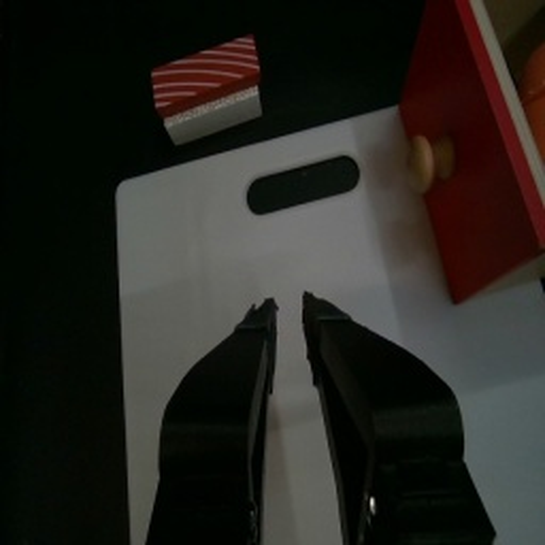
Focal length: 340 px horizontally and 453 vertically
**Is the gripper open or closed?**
The gripper is slightly open, with a narrow gap between its fingertips.

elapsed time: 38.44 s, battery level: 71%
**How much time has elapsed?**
The elapsed time is 38.44 s.

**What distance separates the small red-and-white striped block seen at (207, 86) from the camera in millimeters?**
~232mm.

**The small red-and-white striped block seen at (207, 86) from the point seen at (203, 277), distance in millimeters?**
~100mm.

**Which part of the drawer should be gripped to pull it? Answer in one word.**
Knob

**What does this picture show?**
A dark gripper points over a white board with a slot-shaped handle hole, with a red drawer with a wooden knob on the right and a toy-like red-and-white striped block at the upper left.

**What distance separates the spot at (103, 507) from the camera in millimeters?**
~202mm.

